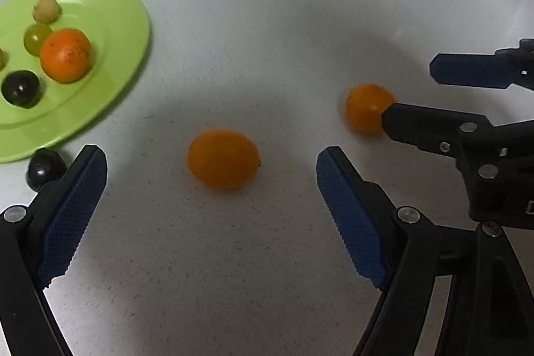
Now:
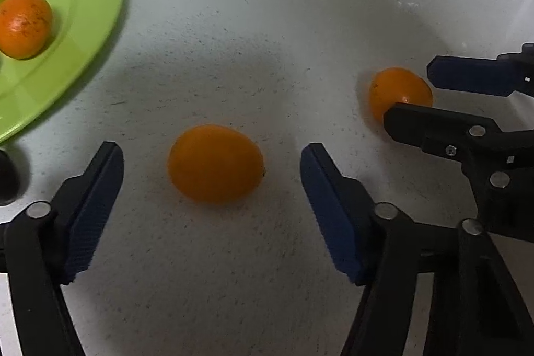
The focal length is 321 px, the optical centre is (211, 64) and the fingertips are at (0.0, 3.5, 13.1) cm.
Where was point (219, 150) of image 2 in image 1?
[224, 147]
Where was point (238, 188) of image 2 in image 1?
[239, 176]
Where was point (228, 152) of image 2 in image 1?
[231, 148]
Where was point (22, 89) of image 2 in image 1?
[64, 108]
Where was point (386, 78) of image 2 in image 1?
[363, 94]
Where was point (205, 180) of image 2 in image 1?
[213, 170]
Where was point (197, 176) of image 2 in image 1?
[207, 167]
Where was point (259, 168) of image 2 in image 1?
[255, 160]
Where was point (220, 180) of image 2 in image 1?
[225, 167]
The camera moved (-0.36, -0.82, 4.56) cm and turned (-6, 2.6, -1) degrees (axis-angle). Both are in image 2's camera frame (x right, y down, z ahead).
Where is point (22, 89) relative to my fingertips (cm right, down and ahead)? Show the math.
Match in image 1: (64, 108)
Lens distortion: too large to triangulate
Estimated depth ~ 15.2 cm
Right of the camera ~ -10.2 cm
Down from the camera ~ 1.3 cm
From the fingertips = (right, down, depth) - fingertips = (-10.2, 1.3, 15.2) - (0.0, 3.5, 13.1) = (-10.2, -2.2, 2.1) cm
Between the fingers? no
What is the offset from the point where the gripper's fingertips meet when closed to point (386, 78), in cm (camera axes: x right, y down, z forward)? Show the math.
Match in image 1: (363, 94)
Lens distortion: too large to triangulate
Estimated depth ~ 13.9 cm
Right of the camera ~ 8.5 cm
Down from the camera ~ 0.6 cm
From the fingertips = (right, down, depth) - fingertips = (8.5, 0.6, 13.9) - (0.0, 3.5, 13.1) = (8.5, -2.9, 0.8) cm
Between the fingers? no
